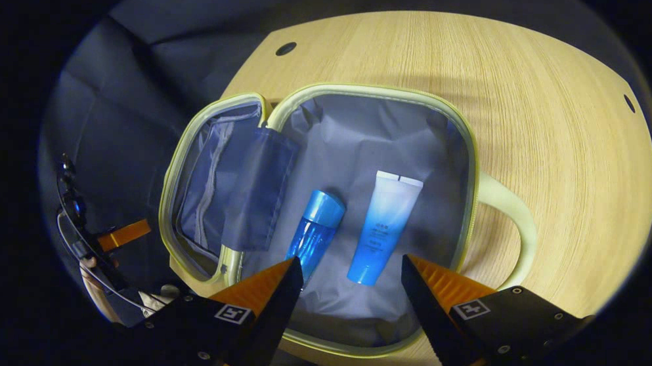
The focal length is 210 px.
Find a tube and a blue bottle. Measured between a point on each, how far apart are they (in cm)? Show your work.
Tube: at (385, 226), depth ≈ 19.8 cm
Blue bottle: at (314, 233), depth ≈ 20.6 cm
Gap across the image ≈ 7.1 cm
Depth gap = 20.6 - 19.8 = 0.8 cm
Distance = √(gap across the image² + depth gap²) = √(7.1² + 0.8²) = 7.1 cm
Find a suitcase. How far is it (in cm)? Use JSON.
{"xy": [344, 126], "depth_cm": 25.9}
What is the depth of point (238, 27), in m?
0.399
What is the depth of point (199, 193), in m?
0.292
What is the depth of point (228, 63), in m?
0.527
